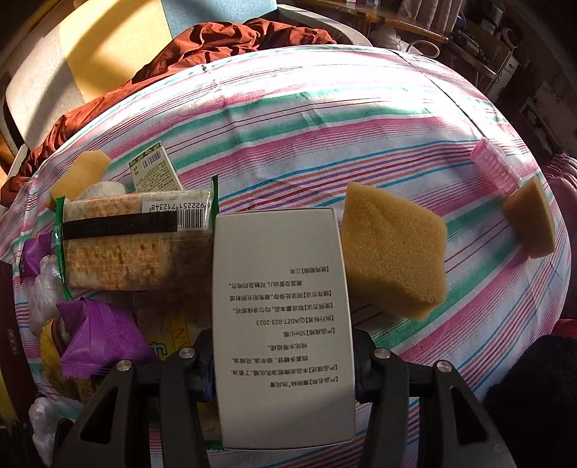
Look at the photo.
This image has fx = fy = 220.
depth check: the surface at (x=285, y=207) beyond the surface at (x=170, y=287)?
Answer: Yes.
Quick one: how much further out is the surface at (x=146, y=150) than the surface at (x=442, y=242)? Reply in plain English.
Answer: Just about 30 mm.
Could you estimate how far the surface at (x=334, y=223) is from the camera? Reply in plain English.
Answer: Looks like 86 mm.
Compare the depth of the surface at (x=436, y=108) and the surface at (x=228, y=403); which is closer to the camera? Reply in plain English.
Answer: The surface at (x=228, y=403), it seems.
